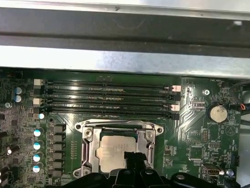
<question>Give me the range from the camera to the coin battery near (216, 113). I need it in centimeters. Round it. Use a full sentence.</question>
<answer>From the lens, the coin battery near (216, 113) is about 21 cm away.</answer>
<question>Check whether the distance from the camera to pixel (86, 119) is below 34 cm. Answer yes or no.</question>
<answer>yes</answer>
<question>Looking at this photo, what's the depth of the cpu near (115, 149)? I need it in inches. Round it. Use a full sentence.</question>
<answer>The camera sees the cpu near (115, 149) at a depth of 8 in.</answer>
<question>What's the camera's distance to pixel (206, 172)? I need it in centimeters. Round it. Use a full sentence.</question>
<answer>The estimated depth of pixel (206, 172) from the camera is 22 cm.</answer>
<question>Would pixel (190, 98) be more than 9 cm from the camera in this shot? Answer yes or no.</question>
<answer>yes</answer>
